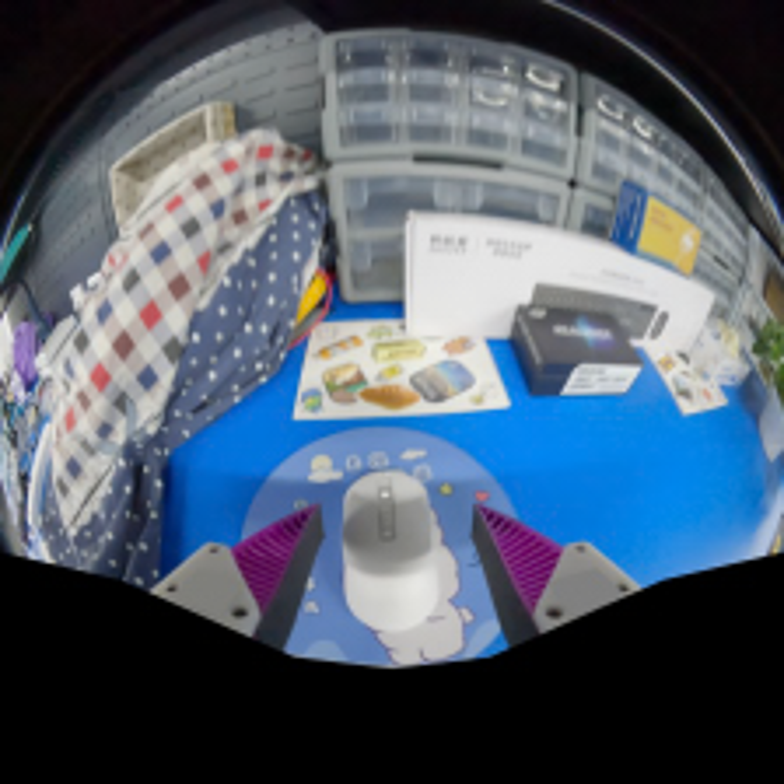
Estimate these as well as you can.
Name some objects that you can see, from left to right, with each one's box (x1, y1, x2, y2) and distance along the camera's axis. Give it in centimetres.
- blue polka dot cloth: [38, 192, 329, 588]; 25.9 cm
- round blue mouse pad: [242, 427, 514, 665]; 15.8 cm
- sticker sheet: [294, 322, 511, 420]; 32.3 cm
- clear plastic drawer cabinet: [326, 161, 570, 301]; 29.3 cm
- small black box: [511, 304, 644, 396]; 26.4 cm
- clear plastic drawer cabinet: [567, 189, 616, 238]; 27.0 cm

